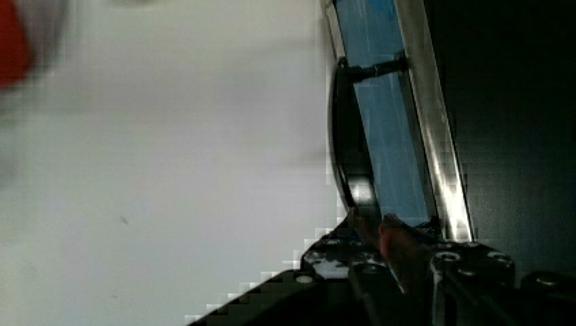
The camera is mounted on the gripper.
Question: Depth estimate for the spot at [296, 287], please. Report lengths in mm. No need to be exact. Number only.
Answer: 108

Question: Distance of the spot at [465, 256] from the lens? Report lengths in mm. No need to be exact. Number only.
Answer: 129

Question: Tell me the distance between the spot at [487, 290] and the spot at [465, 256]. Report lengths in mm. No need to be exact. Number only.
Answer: 24

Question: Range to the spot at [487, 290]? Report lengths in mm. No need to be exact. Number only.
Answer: 106

